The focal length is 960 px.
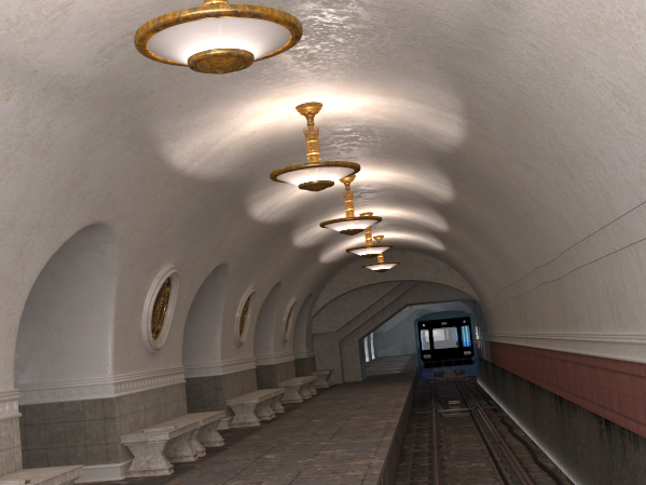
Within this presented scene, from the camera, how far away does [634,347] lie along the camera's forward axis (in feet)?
28.1

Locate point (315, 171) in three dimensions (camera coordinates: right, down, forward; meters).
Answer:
(-0.08, -0.75, 10.21)

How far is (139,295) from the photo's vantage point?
12125 mm

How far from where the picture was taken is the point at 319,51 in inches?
342

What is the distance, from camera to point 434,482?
14785mm

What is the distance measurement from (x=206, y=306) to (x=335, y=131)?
610 centimetres

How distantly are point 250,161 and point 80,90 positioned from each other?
4.92m

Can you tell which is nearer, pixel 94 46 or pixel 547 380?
pixel 94 46

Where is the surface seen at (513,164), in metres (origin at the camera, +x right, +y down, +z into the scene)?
(2.03, -0.82, 10.32)

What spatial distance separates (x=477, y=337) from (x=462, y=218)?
801 inches

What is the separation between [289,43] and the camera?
5912 millimetres

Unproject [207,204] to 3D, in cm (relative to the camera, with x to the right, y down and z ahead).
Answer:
(-155, -50, 1284)

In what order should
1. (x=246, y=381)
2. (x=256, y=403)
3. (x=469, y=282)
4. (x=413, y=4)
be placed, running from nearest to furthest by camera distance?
1. (x=413, y=4)
2. (x=256, y=403)
3. (x=246, y=381)
4. (x=469, y=282)

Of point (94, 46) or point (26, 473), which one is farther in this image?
point (26, 473)

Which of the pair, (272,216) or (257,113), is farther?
(272,216)

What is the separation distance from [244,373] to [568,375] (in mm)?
7990

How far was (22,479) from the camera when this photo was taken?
25.4 ft

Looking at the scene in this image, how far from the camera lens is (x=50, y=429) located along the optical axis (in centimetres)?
1132

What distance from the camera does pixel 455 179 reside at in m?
13.7

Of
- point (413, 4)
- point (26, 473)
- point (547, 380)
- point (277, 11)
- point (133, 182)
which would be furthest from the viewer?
point (547, 380)

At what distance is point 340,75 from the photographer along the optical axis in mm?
9467

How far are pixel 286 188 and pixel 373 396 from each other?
29.6ft

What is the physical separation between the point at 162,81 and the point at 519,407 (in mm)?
16202
